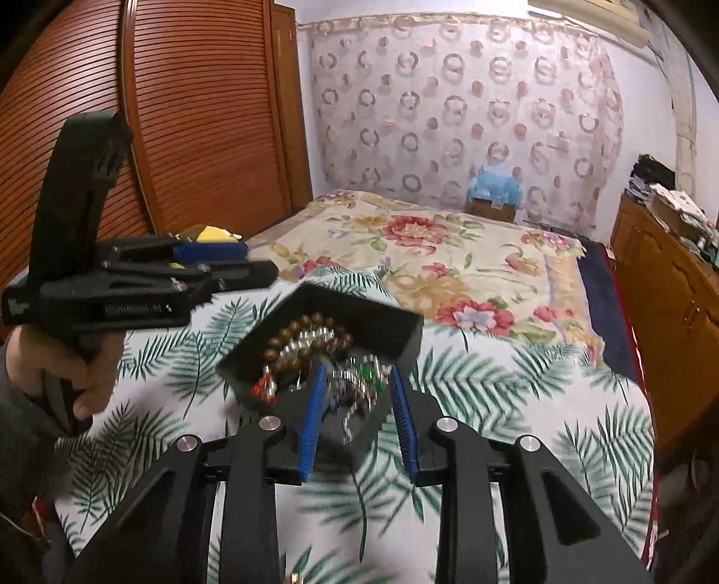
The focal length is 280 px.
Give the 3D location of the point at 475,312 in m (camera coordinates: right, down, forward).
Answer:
(0.309, 0.025, 0.685)

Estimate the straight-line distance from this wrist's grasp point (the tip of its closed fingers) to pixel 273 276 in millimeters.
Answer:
80

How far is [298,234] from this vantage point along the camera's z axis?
1.047 metres

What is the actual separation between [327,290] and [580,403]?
0.276 meters

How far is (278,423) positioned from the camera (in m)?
0.074

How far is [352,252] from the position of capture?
3.221 ft

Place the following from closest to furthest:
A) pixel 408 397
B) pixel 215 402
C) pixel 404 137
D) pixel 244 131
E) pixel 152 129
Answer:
pixel 408 397
pixel 215 402
pixel 152 129
pixel 244 131
pixel 404 137

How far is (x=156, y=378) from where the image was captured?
0.253 m

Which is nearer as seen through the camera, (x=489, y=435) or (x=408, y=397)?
(x=408, y=397)

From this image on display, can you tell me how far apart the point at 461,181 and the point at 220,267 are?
78.02 inches

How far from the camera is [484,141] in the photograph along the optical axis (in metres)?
1.497

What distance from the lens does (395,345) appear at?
0.249m

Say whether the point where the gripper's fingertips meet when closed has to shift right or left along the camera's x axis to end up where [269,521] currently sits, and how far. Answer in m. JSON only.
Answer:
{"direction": "left", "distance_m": 0.021}

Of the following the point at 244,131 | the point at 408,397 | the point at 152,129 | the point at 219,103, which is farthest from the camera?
the point at 244,131

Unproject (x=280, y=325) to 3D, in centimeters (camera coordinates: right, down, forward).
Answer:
(-7.4, 2.2, 25.7)

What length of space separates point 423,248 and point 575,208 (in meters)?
1.390

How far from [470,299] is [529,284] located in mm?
255

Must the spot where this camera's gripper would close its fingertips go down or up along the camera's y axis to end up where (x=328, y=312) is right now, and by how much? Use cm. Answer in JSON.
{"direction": "up", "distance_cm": 2.7}

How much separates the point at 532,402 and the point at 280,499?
227 mm

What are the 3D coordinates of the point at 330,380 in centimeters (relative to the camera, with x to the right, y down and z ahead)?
(-2.2, 6.4, 22.1)

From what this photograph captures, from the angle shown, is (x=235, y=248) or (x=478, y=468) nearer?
(x=478, y=468)

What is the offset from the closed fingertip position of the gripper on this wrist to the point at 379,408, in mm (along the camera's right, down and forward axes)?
(14, 35, 50)

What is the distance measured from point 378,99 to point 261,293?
1916 mm

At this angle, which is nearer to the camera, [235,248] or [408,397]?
[408,397]

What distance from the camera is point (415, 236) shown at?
1061 mm

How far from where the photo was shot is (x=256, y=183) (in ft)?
3.587

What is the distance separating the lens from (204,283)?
121 millimetres
